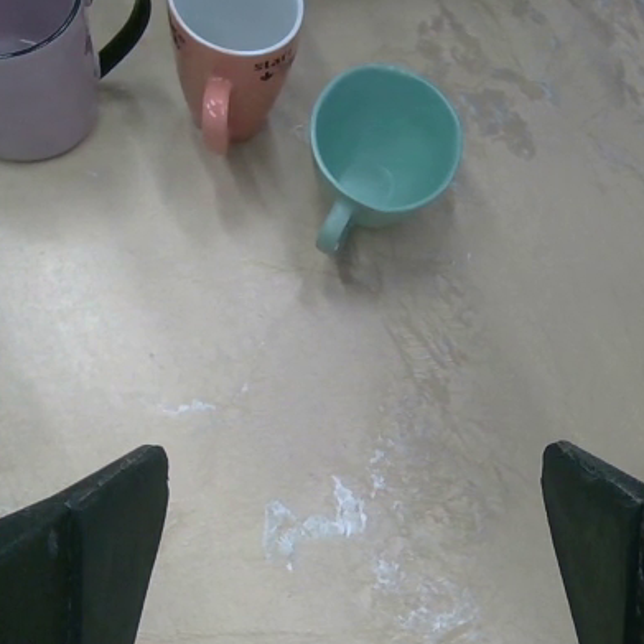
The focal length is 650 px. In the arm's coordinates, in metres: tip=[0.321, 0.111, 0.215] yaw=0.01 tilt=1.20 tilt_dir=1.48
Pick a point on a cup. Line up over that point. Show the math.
Cup: pixel (236, 32)
Spot straight below the gripper: (265, 527)
Gap right in the picture ≈ -0.031 m
Gap up in the picture ≈ 0.262 m
Picture right, in the arm's axes = (cos(yaw), sin(yaw)) = (cos(0.01), sin(0.01)) = (1.000, 0.010)
Picture up, in the arm's axes = (-sin(yaw), cos(yaw)) = (-0.010, 1.000)
Move = gap right * picture right + gap up * picture up = -0.031 * (1.000, 0.010) + 0.262 * (-0.010, 1.000) = (-0.034, 0.262) m
Target = tip + move = (0.321, 0.111) + (-0.034, 0.262) = (0.287, 0.373) m
Distance to move = sqrt((-0.034)^2 + 0.262^2) = 0.264 m
Lined up already (within 0.02 m)? 0.264 >= 0.02, so no
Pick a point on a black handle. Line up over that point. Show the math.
Black handle: pixel (129, 33)
Spot straight below the gripper: (265, 527)
Gap right in the picture ≈ -0.089 m
Gap up in the picture ≈ 0.266 m
Picture right, in the arm's axes = (cos(yaw), sin(yaw)) = (cos(0.01), sin(0.01)) = (1.000, 0.010)
Picture up, in the arm's axes = (-sin(yaw), cos(yaw)) = (-0.010, 1.000)
Move = gap right * picture right + gap up * picture up = -0.089 * (1.000, 0.010) + 0.266 * (-0.010, 1.000) = (-0.092, 0.265) m
Target = tip + move = (0.321, 0.111) + (-0.092, 0.265) = (0.229, 0.376) m
Distance to move = sqrt((-0.092)^2 + 0.265^2) = 0.281 m
Lined up already (within 0.02 m)? 0.281 >= 0.02, so no
